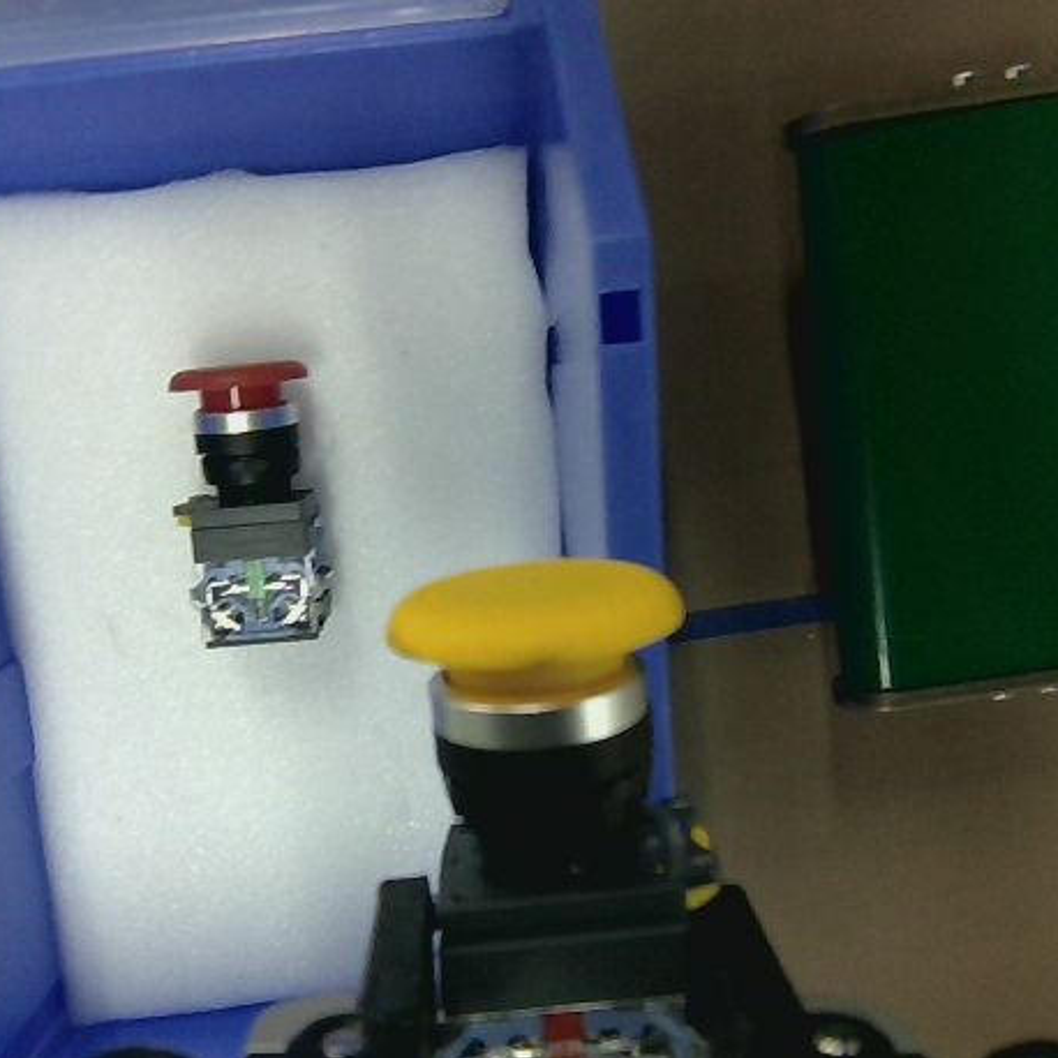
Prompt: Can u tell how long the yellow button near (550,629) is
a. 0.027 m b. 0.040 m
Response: b.

